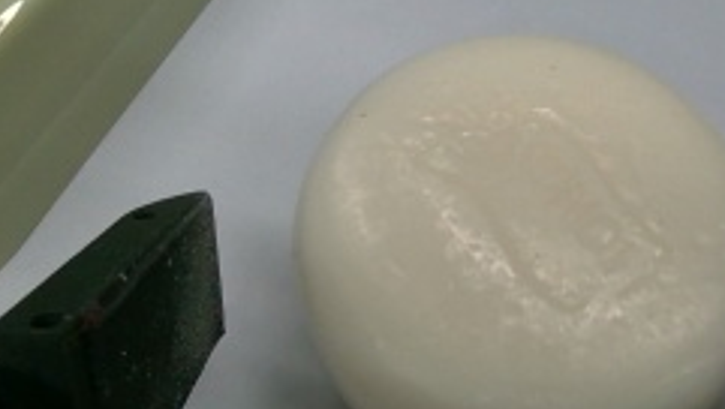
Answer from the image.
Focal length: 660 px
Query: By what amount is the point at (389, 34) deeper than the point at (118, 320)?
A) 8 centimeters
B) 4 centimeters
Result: A) 8 centimeters
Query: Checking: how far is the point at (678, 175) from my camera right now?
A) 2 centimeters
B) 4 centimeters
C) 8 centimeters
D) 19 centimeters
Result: C) 8 centimeters
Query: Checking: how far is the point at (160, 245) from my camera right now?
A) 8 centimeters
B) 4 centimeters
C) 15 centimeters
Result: A) 8 centimeters
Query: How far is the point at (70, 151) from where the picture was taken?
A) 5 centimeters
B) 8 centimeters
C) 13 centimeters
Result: C) 13 centimeters
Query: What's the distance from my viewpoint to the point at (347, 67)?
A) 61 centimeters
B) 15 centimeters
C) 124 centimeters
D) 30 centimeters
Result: B) 15 centimeters
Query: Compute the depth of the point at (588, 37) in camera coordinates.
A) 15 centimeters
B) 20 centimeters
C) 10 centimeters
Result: A) 15 centimeters
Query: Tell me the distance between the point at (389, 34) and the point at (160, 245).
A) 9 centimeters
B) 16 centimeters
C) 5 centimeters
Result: A) 9 centimeters
